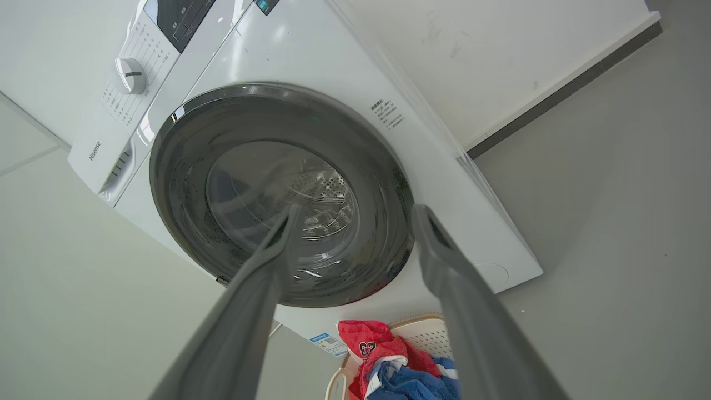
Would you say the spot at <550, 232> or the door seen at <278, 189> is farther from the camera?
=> the spot at <550, 232>
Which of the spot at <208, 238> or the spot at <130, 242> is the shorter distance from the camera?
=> the spot at <208, 238>
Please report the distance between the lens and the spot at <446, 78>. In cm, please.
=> 92.1 centimetres
